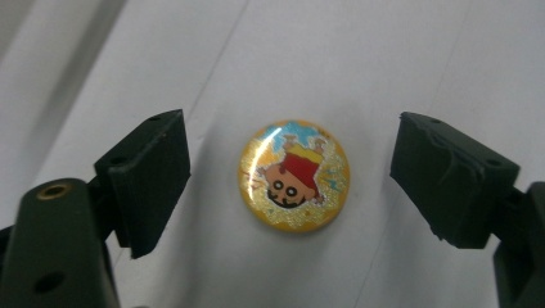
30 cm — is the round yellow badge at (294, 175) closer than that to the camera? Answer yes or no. Yes
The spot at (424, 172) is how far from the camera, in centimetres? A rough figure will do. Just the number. 8
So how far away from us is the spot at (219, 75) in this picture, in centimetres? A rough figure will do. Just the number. 12
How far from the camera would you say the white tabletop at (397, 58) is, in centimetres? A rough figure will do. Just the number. 12
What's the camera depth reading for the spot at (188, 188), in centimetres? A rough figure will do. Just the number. 11
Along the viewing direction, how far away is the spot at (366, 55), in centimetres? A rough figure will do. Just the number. 12
